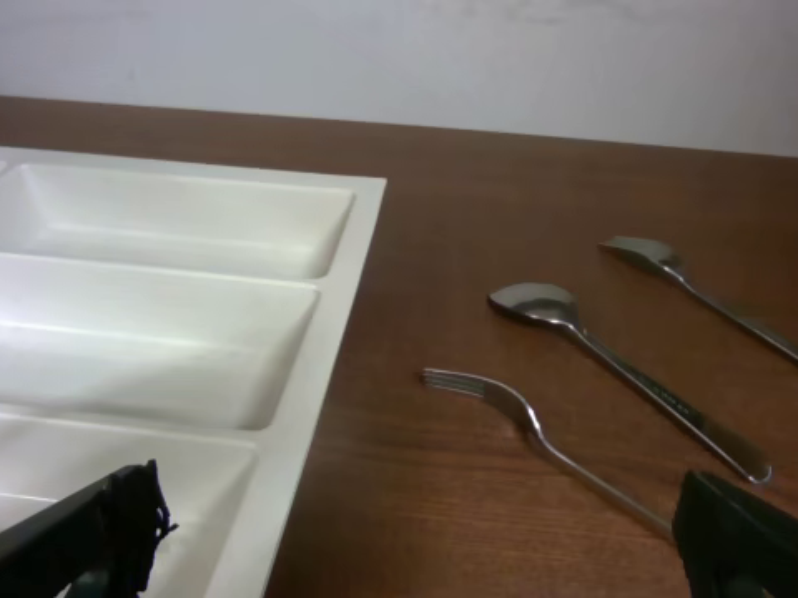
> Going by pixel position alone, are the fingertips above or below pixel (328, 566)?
above
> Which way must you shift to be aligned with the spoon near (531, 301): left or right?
right
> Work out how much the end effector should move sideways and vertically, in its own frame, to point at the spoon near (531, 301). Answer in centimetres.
right: 7.5 centimetres, then down: 7.9 centimetres
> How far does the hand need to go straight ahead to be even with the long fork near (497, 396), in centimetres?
18.2 centimetres
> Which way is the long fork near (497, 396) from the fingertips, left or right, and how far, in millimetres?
right: 46 millimetres
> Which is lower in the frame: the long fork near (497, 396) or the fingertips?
the fingertips
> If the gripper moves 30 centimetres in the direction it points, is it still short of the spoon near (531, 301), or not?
nope
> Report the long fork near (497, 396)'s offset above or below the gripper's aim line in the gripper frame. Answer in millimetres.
down: 106 millimetres
